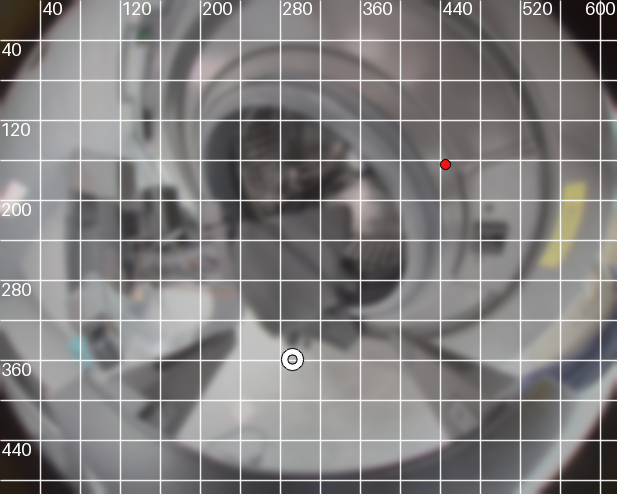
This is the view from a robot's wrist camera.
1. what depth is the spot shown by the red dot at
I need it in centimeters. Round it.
About 6 centimetres
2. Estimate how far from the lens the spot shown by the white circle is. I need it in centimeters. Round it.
About 53 centimetres
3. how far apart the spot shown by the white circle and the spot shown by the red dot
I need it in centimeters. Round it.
About 66 centimetres
